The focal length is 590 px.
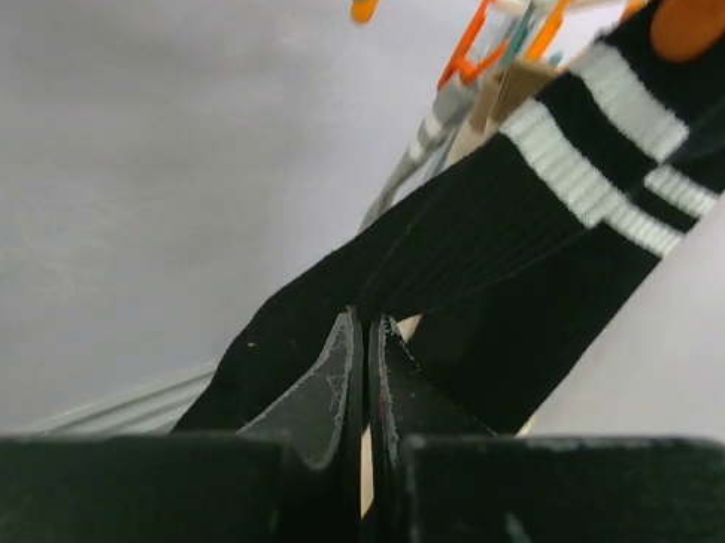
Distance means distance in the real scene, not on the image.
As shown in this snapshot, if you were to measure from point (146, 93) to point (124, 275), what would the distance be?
0.17m

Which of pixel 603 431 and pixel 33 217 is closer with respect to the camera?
pixel 33 217

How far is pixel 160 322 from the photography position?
1.928ft

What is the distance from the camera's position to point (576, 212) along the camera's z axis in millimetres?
135

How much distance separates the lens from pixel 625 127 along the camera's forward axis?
0.424ft

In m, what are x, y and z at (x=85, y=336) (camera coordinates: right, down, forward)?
(-0.249, 0.058, 0.531)

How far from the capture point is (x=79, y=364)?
0.55 m

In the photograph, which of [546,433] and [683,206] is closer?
[683,206]

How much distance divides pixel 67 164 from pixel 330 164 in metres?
0.27

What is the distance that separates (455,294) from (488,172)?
0.03 meters

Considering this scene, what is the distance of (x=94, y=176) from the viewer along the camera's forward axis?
1.428 ft

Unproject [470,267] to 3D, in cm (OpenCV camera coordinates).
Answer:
(2.6, -0.1, 14.2)

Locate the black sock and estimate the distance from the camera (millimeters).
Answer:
(498, 226), 139 millimeters

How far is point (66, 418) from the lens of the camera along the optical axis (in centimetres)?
57.1

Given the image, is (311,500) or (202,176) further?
(202,176)

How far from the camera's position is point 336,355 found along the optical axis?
4.51 inches

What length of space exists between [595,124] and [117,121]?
376 mm

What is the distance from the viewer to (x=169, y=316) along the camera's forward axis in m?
0.59
